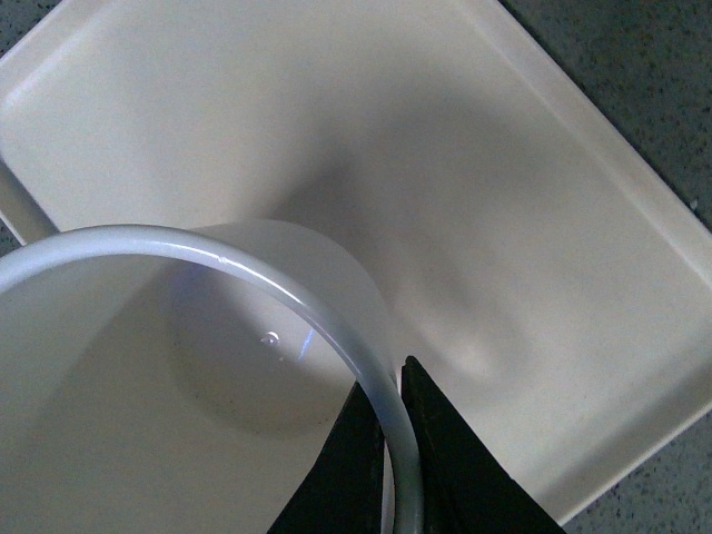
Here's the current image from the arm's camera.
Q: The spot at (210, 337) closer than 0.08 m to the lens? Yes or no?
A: no
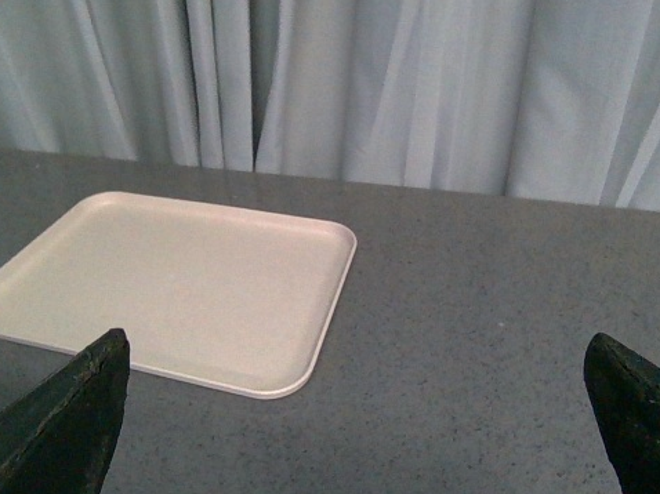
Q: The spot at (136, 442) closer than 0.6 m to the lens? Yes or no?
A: yes
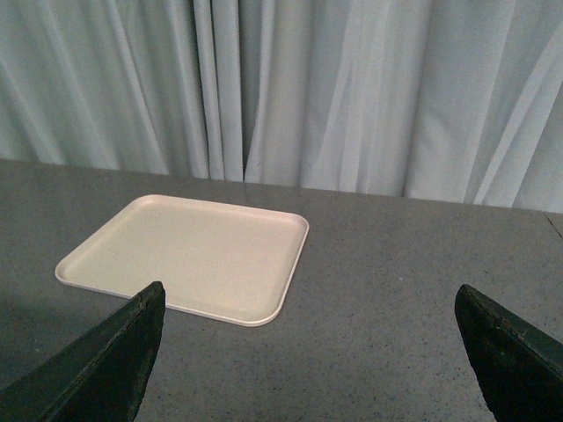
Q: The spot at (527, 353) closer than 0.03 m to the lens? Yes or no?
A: no
